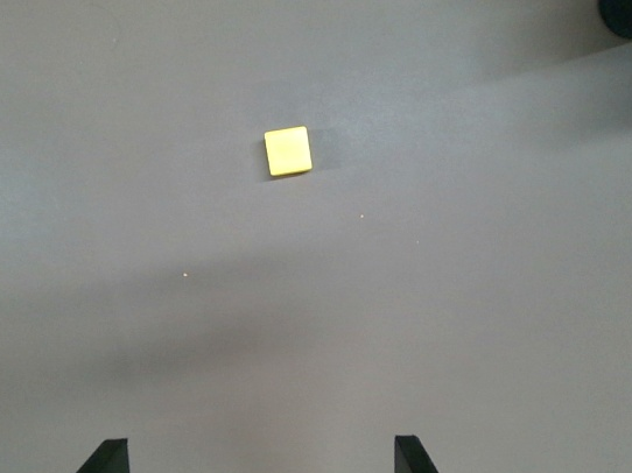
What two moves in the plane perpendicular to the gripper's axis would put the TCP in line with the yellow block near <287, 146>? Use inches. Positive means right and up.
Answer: 0.4, 6.9
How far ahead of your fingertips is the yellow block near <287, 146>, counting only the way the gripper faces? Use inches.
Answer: 15.2
